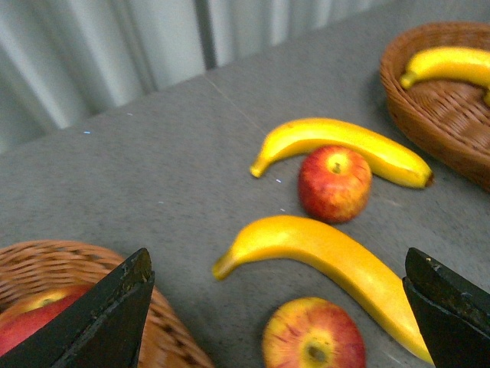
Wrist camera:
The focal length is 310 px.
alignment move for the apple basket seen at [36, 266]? 0.171 metres to the left and 0.102 metres down, roughly.
